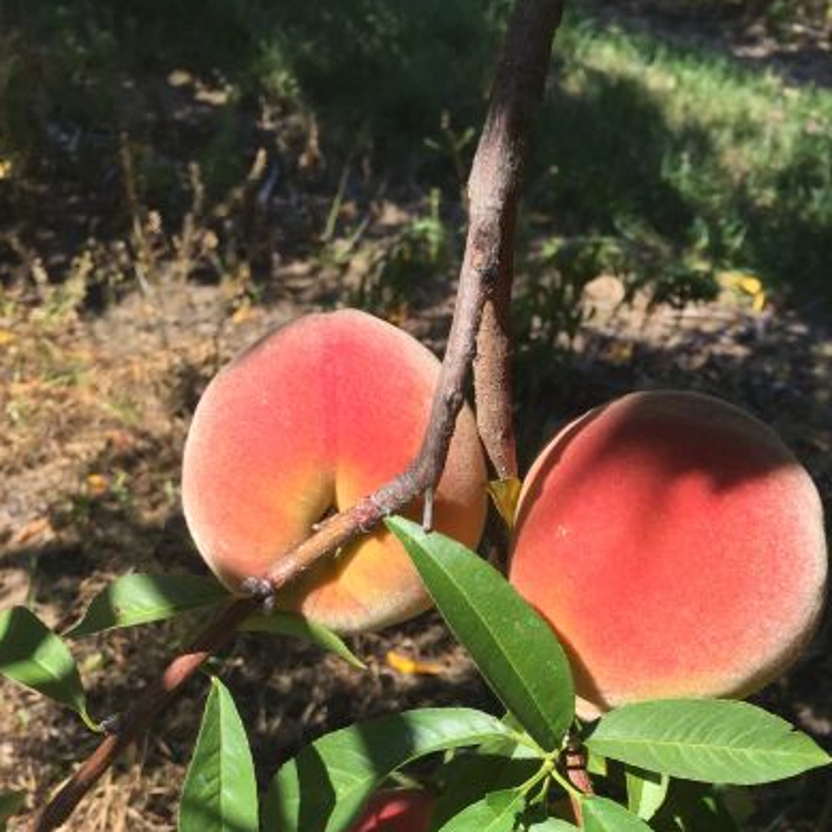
Seen from the camera, the peach seen at (672, 550) lies at a depth of 48 centimeters.
In reality, the red blushed peach seen at (324, 465) is 8 centimeters wide.
The distance from the red blushed peach seen at (324, 465) to the peach seen at (672, 550) is 9 centimeters.
